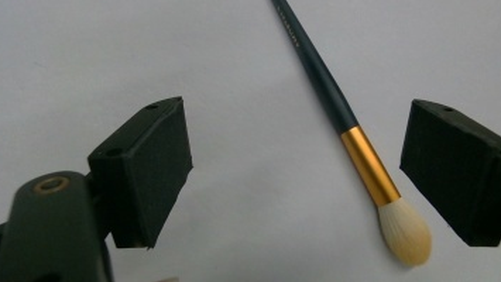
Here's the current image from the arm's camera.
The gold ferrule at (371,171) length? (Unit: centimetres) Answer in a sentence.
The estimated length of the gold ferrule at (371,171) is 4.5 centimetres.
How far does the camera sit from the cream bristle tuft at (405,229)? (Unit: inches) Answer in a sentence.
The cream bristle tuft at (405,229) is at a depth of 6.5 inches.
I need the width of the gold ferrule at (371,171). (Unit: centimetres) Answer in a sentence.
The real-world width of the gold ferrule at (371,171) is close to 1.4 centimetres.
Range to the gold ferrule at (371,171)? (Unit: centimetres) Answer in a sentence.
In this image, the depth of the gold ferrule at (371,171) is roughly 16.9 centimetres.
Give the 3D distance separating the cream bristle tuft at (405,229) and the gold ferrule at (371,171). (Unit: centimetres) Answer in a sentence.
The cream bristle tuft at (405,229) and the gold ferrule at (371,171) are 3.6 centimetres apart.
